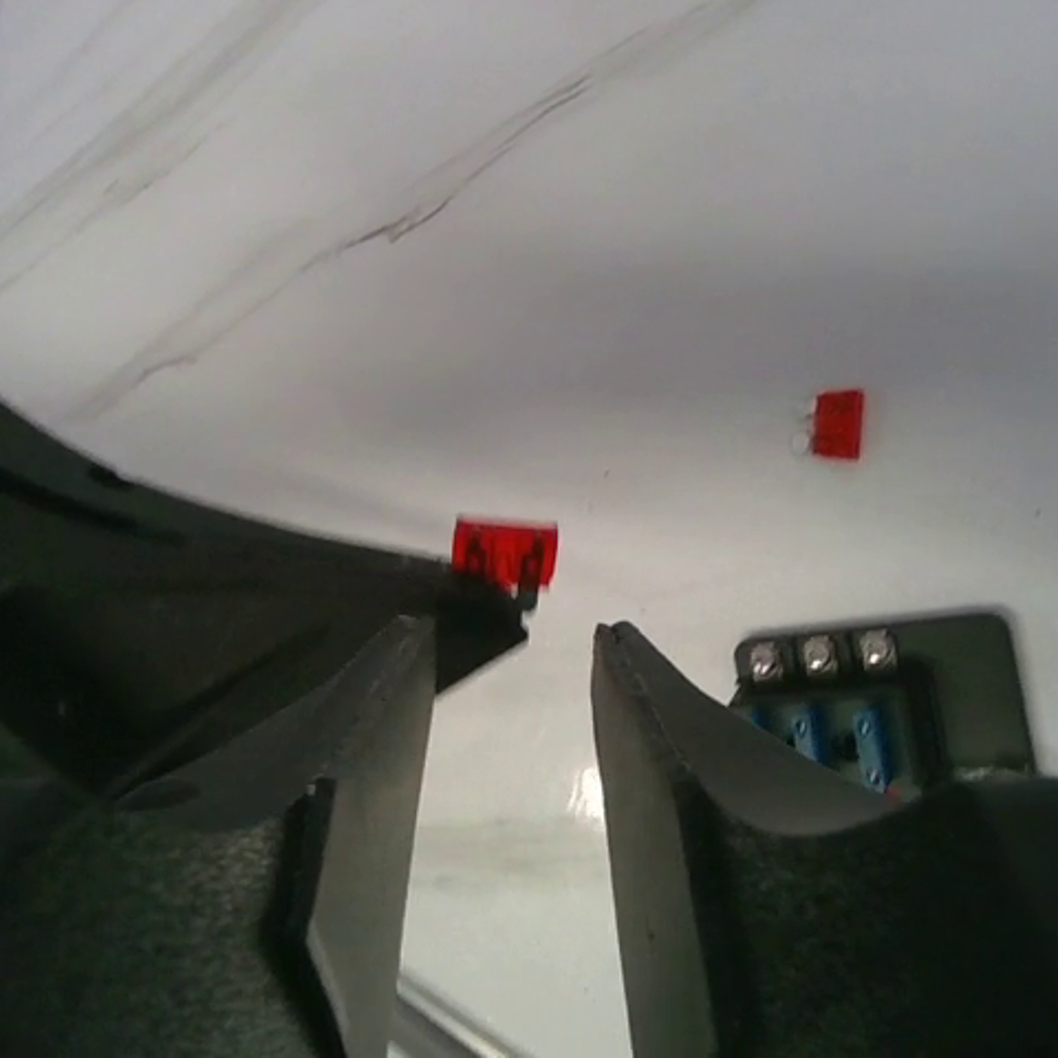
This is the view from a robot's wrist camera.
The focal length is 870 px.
Would you mind estimating how wide the tiny red plastic fuse at pixel (505, 552) is in millimetres?
11 mm

Can you estimate how long the tiny red plastic fuse at pixel (505, 552) is in millimetres?
19 mm

Guess how far the tiny red plastic fuse at pixel (505, 552) is from the lens. In millimetres, please.
159 mm

